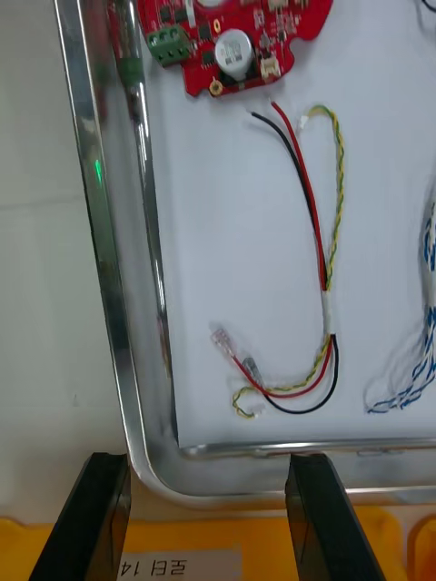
I'd like to know how much farther pixel <207, 379> is than pixel <107, 269> from where the camera is.
~4.3 cm.
I'd like to know how much farther pixel <168, 548> is than pixel <118, 236> from where the camera is.
~4.9 cm.
quick q: the board at pixel <228, 36> under 10 cm from the cam?
No.
